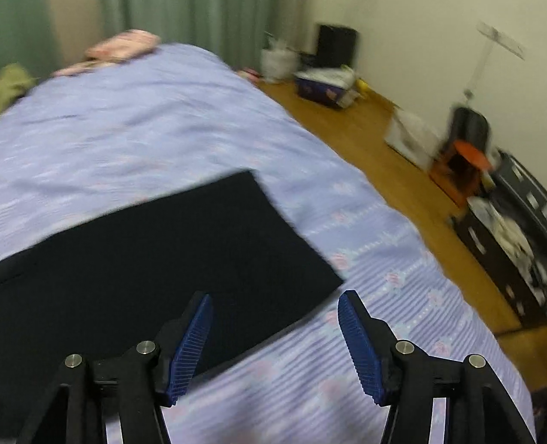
Of point (324, 95) and point (451, 345), the one nearer the lens is point (451, 345).
Of point (361, 225) and point (179, 300), the shallower in depth is point (179, 300).
The camera is separated from point (104, 139) by 14.8 inches.
